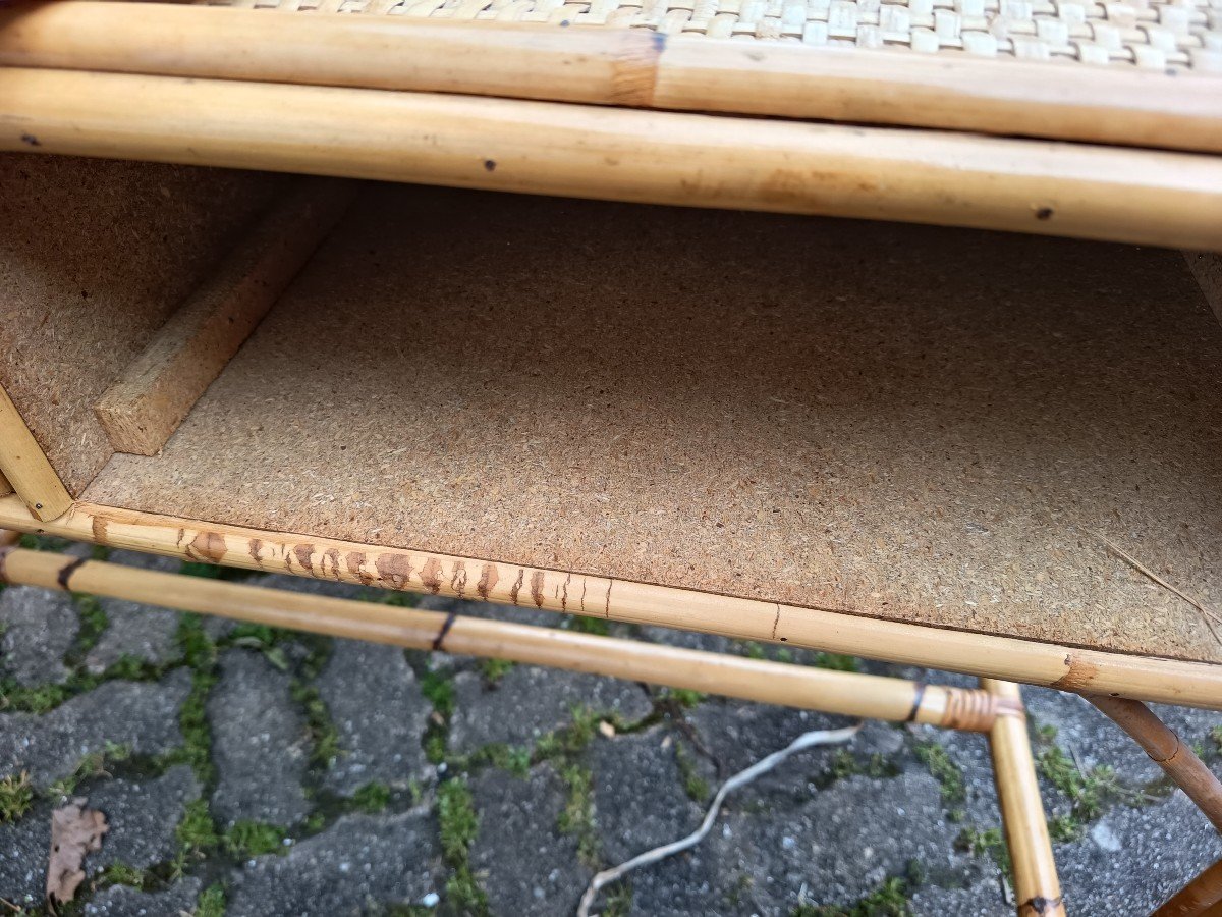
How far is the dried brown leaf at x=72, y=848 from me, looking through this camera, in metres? roughly 0.803 m
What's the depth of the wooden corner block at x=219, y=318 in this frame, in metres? roughly 0.635 m
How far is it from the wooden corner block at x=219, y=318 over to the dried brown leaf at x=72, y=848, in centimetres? roughly 40.8 cm
